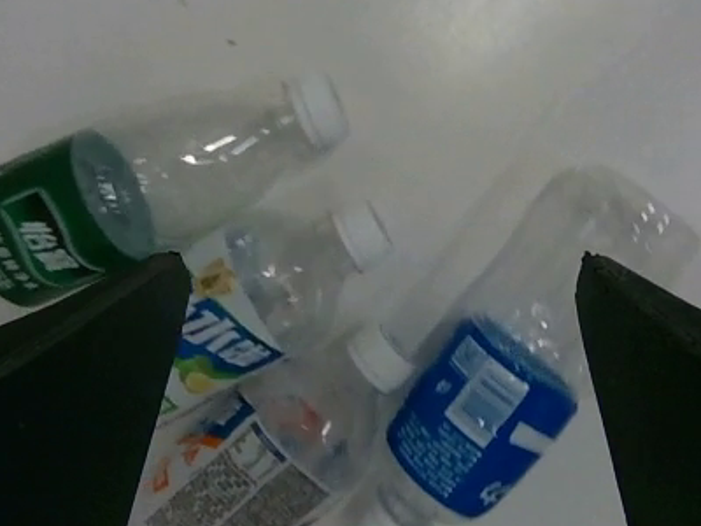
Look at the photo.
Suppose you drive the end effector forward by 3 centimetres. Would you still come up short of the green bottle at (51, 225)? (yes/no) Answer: Yes
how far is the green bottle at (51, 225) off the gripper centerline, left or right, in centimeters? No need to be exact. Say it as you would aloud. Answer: Fourteen centimetres to the left
